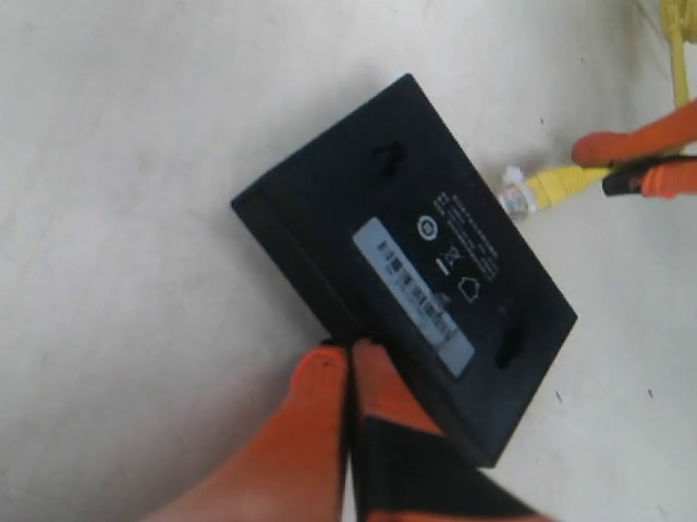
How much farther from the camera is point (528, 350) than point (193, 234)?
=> Around 0.022 metres deeper.
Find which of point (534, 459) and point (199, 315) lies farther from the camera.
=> The farther one is point (534, 459).
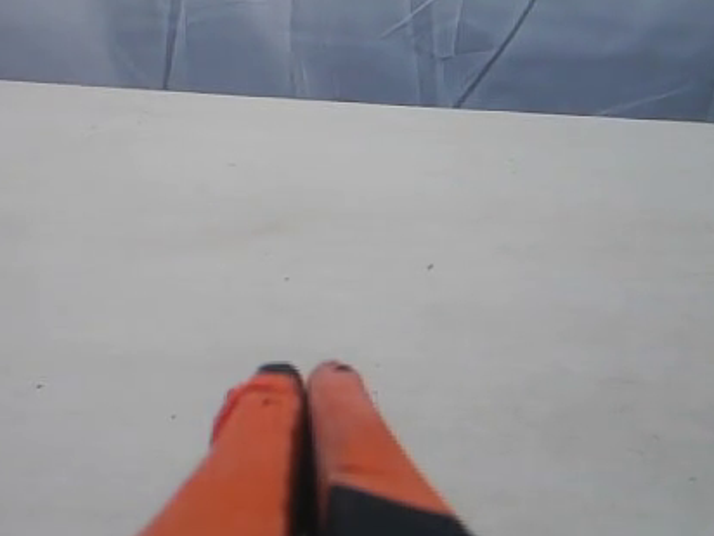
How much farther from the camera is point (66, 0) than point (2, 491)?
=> Around 0.415 metres deeper.
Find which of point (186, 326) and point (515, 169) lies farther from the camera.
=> The farther one is point (515, 169).
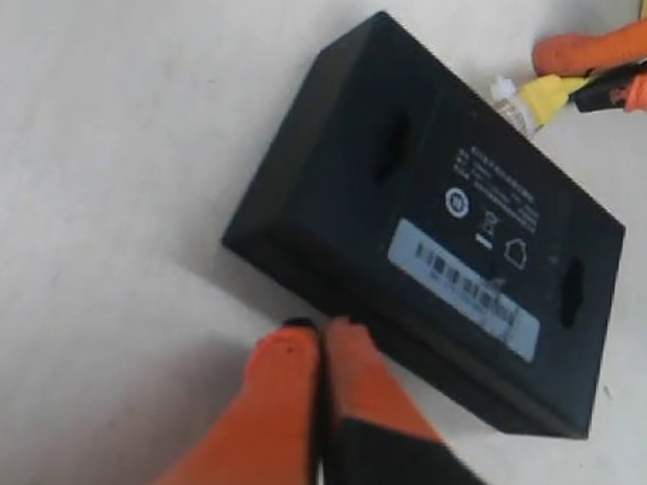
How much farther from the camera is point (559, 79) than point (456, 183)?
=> Around 0.056 metres deeper.
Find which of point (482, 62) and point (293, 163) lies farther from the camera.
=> The farther one is point (482, 62).
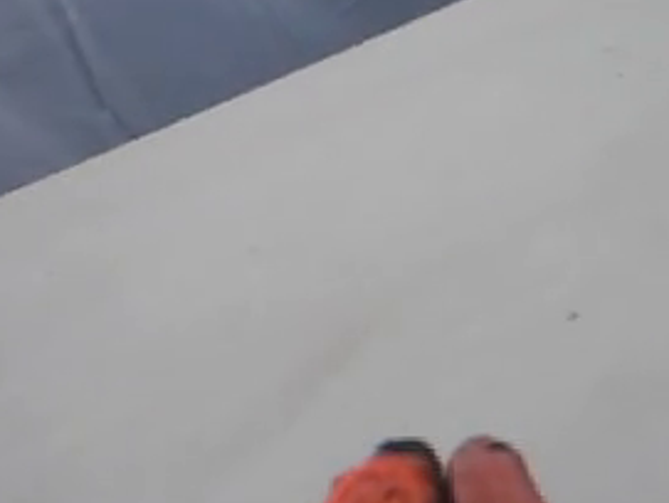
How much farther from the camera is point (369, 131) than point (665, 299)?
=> Around 0.134 metres deeper.
